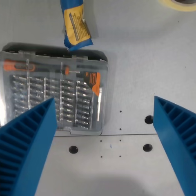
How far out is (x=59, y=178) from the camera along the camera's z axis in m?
0.49

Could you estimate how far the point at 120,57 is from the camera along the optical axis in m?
0.39

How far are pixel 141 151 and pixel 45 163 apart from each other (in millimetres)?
184

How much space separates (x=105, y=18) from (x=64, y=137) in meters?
0.22

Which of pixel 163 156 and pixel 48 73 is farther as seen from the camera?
pixel 163 156

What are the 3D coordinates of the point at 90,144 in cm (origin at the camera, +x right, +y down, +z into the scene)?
(-1.3, 8.6, 46.0)

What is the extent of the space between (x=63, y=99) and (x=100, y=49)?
0.10 meters

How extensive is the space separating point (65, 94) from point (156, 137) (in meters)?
0.19

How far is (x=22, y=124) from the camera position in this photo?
0.392 feet

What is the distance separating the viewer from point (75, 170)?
1.592 feet

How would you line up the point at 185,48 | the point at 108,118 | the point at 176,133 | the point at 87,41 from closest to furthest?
1. the point at 176,133
2. the point at 87,41
3. the point at 185,48
4. the point at 108,118

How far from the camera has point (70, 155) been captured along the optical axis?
0.47 metres

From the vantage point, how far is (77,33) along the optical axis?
351 millimetres

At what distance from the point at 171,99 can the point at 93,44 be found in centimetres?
16.4

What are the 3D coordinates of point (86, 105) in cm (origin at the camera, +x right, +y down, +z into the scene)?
(-1.9, 1.2, 40.4)

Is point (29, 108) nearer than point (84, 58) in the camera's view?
No

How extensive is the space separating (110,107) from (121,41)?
115mm

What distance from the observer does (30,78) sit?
38.9cm

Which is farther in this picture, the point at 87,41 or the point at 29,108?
the point at 29,108

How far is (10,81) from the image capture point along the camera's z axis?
0.39 meters

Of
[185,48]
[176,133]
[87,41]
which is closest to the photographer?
[176,133]

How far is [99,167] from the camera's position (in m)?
0.48

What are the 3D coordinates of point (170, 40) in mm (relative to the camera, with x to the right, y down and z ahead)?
(112, -89, 381)
